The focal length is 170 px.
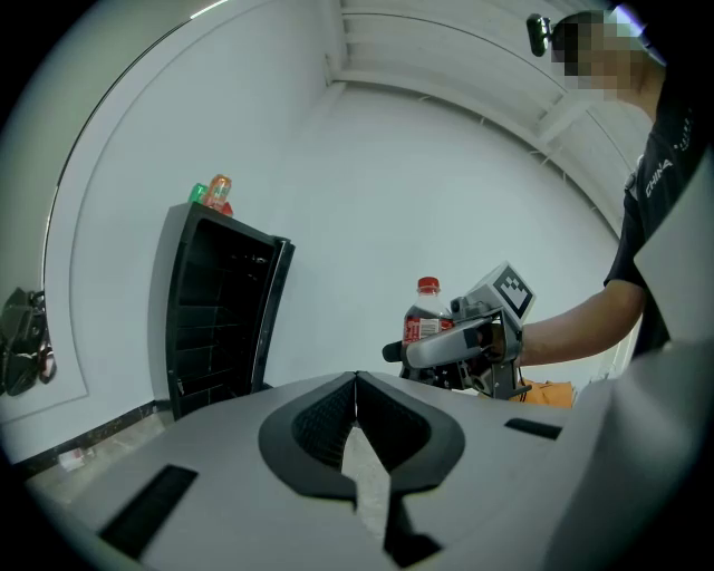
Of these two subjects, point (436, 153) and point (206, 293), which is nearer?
point (206, 293)

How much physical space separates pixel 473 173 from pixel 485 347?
4.017ft

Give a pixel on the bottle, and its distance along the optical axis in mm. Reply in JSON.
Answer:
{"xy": [426, 317], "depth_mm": 185}

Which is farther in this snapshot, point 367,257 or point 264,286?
point 367,257

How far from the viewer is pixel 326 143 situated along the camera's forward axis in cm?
98.9

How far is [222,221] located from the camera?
1.354 ft

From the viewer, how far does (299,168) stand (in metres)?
1.01

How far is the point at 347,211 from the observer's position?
96.1 centimetres

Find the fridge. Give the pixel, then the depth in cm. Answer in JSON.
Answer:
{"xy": [218, 312], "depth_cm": 71.6}

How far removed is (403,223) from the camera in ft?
3.00

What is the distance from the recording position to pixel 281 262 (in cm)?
65.2

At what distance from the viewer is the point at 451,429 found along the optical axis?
4.4cm

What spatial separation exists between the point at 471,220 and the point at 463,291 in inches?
17.02

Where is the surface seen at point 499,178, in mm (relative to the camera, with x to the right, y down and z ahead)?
(955, -722, 825)

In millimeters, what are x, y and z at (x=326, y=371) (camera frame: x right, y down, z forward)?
(-197, 539, 970)

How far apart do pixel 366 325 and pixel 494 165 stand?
1.40 m

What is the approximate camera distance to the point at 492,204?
83.5 centimetres

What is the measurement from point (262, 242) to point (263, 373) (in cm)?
58.9
